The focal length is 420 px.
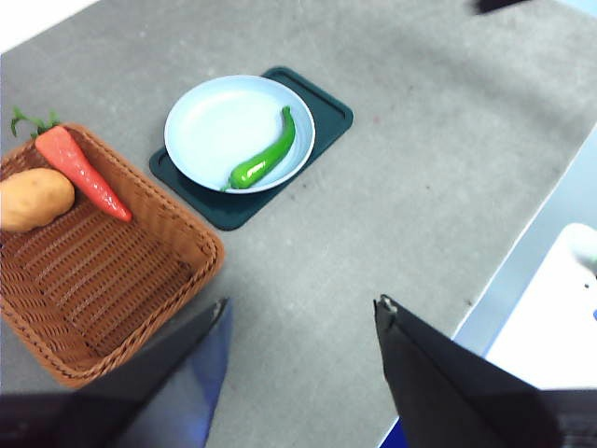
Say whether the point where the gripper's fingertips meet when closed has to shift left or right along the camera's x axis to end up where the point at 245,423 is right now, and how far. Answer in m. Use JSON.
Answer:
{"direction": "left", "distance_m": 0.059}

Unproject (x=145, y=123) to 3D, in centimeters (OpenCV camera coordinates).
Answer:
(-22.9, -14.5, 60.8)

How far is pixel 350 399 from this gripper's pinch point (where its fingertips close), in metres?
0.341

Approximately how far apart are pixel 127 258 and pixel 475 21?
0.679m

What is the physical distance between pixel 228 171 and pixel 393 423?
0.360m

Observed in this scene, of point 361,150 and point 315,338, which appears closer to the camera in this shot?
point 315,338

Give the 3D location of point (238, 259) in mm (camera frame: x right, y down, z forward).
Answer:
(-80, 41, 506)

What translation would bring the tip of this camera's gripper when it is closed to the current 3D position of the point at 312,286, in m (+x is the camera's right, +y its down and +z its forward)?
(0.008, 0.045, 0.359)

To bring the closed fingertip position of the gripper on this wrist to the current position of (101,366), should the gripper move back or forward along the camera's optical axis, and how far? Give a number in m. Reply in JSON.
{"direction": "forward", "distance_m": 0.247}

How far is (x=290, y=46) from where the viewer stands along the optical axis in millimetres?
695

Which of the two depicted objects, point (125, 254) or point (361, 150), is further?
point (361, 150)

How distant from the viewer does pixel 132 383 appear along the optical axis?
8.1 cm

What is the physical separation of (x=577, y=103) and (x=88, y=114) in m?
0.730

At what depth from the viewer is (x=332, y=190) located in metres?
0.557

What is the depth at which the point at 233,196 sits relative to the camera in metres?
0.545

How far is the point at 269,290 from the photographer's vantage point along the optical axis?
0.488m

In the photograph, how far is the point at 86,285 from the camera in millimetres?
472

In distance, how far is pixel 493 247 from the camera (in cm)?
52.3

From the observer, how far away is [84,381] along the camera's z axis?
14.84 inches

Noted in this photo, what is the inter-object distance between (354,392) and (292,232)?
0.641ft

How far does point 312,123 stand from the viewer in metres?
0.589

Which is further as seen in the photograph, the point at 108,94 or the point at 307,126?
the point at 108,94

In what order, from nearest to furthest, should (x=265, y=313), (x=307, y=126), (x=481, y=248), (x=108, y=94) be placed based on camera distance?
(x=265, y=313), (x=481, y=248), (x=307, y=126), (x=108, y=94)

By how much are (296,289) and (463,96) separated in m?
0.403

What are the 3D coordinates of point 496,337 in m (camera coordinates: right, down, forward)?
(0.211, 0.124, 0.469)

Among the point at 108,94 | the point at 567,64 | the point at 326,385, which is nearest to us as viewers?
the point at 326,385

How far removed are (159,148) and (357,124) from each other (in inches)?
11.06
